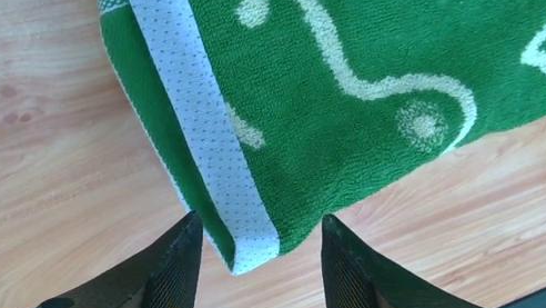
Along the gripper's pointing direction, how far is the fingertip plane from the green towel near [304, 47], in centimetres? No need to be exact.
=> 5 centimetres
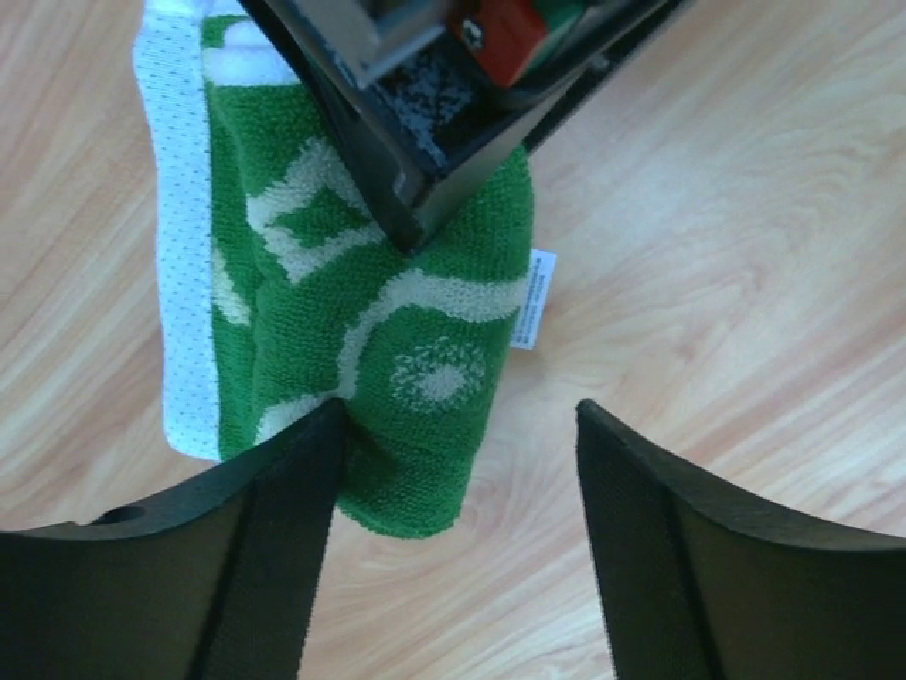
Along the gripper's pointing direction, how far is the fingertip plane from the small white care tag, in centimetres? No need to be exact.
=> 4 centimetres
